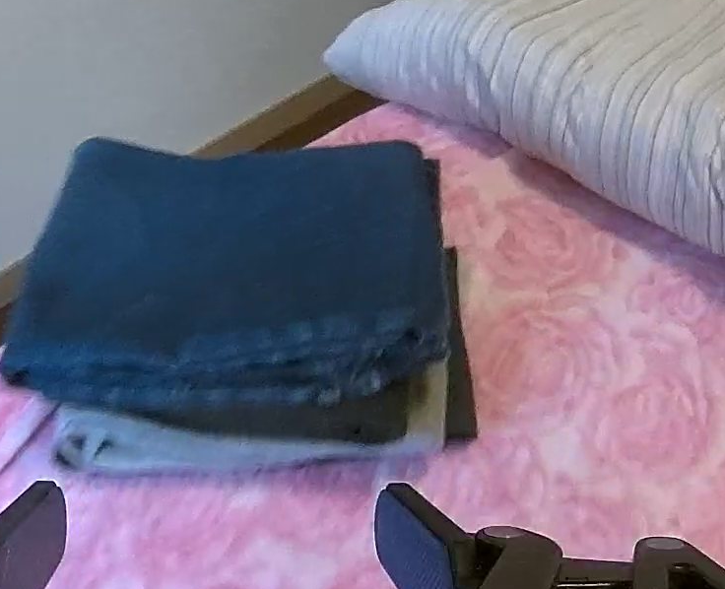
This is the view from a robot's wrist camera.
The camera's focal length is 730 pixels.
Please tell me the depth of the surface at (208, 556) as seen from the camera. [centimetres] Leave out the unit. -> 47.6
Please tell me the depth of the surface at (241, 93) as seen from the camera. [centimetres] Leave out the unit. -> 183.4
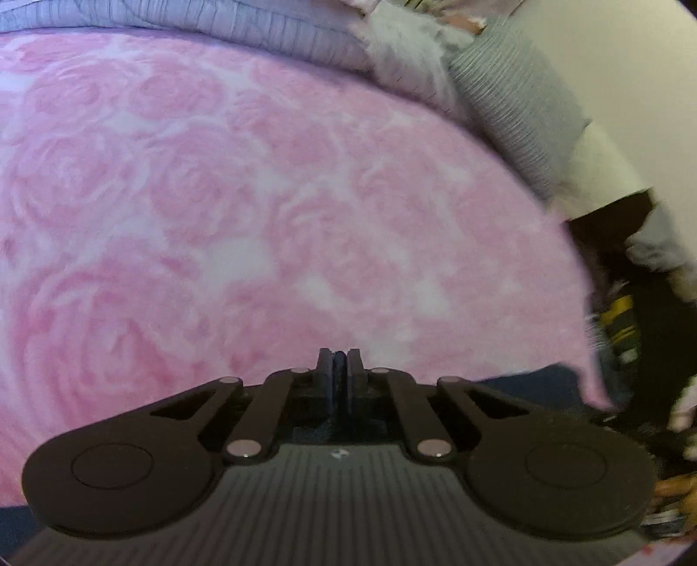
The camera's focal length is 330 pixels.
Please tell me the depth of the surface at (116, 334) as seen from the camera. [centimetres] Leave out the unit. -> 14.2
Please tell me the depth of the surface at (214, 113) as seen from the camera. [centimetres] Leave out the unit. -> 27.4
